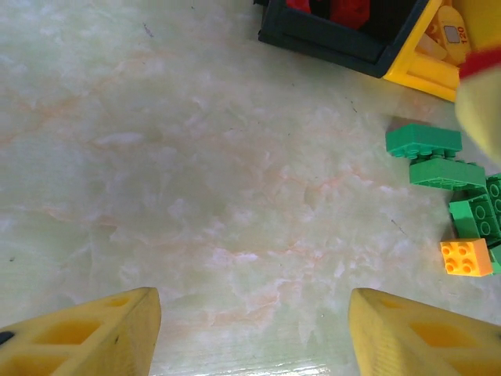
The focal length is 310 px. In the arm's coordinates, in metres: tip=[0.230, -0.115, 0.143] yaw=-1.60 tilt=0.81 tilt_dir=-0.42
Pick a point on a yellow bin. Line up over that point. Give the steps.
Yellow bin: at (415, 74)
Where the gripper would land: (185, 268)
Error right in the picture ≈ 0.189 m
Error up in the picture ≈ 0.172 m
Picture right, in the arm's axes = (cos(yaw), sin(yaw)) = (cos(-1.60), sin(-1.60)) = (-0.029, -1.000)
Picture up, in the arm's axes = (-sin(yaw), cos(yaw)) = (1.000, -0.029)
Move = error right × picture right + error up × picture up = 0.189 × (-0.029, -1.000) + 0.172 × (1.000, -0.029) = (0.167, -0.194) m
Goal = tip + move = (0.230, -0.115) + (0.167, -0.194) = (0.397, -0.309) m
Distance to move = √(0.167² + (-0.194)²) = 0.256 m
Lined up to begin with (within 0.02 m)? 0.256 ≥ 0.02, so no
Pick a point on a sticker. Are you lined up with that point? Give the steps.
Sticker: at (454, 33)
Where the gripper would land: (185, 268)
Error right in the picture ≈ 0.249 m
Error up in the picture ≈ 0.233 m
Picture right, in the arm's axes = (cos(yaw), sin(yaw)) = (cos(-1.60), sin(-1.60)) = (-0.029, -1.000)
Picture up, in the arm's axes = (-sin(yaw), cos(yaw)) = (1.000, -0.029)
Move = error right × picture right + error up × picture up = 0.249 × (-0.029, -1.000) + 0.233 × (1.000, -0.029) = (0.226, -0.256) m
Goal = tip + move = (0.230, -0.115) + (0.226, -0.256) = (0.456, -0.371) m
Distance to move = √(0.226² + (-0.256)²) = 0.341 m
Lined up (within 0.02 m)? 0.341 ≥ 0.02, so no
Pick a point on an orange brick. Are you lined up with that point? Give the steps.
Orange brick: at (466, 257)
Where the gripper would land: (185, 268)
Error right in the picture ≈ 0.251 m
Error up in the picture ≈ 0.010 m
Picture right, in the arm's axes = (cos(yaw), sin(yaw)) = (cos(-1.60), sin(-1.60)) = (-0.029, -1.000)
Picture up, in the arm's axes = (-sin(yaw), cos(yaw)) = (1.000, -0.029)
Move = error right × picture right + error up × picture up = 0.251 × (-0.029, -1.000) + 0.010 × (1.000, -0.029) = (0.003, -0.251) m
Goal = tip + move = (0.230, -0.115) + (0.003, -0.251) = (0.233, -0.366) m
Distance to move = √(0.003² + (-0.251)²) = 0.251 m
Lined up (within 0.02 m)? 0.251 ≥ 0.02, so no
